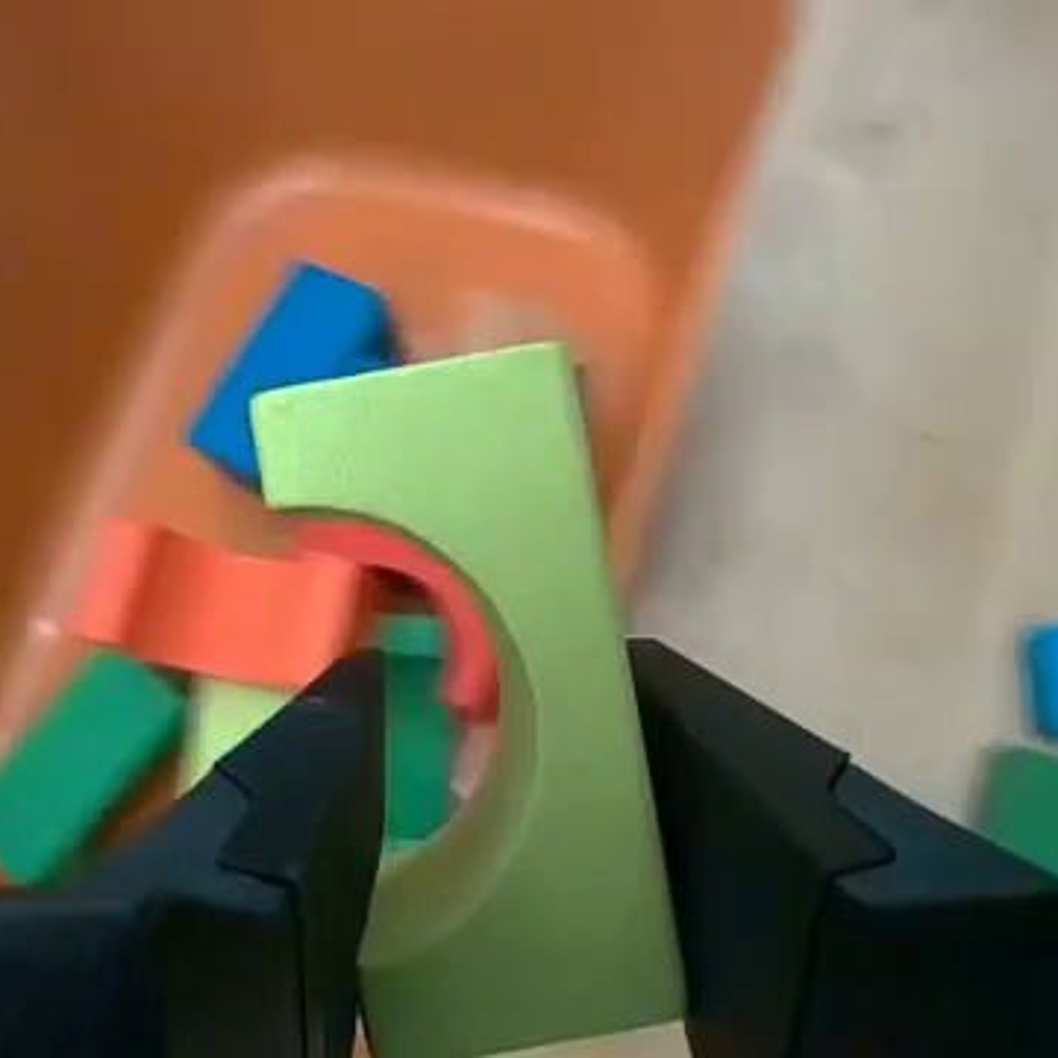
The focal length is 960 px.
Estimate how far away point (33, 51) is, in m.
0.24
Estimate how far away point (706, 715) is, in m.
0.09
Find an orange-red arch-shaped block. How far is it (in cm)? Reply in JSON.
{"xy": [248, 618], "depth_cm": 22.0}
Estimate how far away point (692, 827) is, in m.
0.08
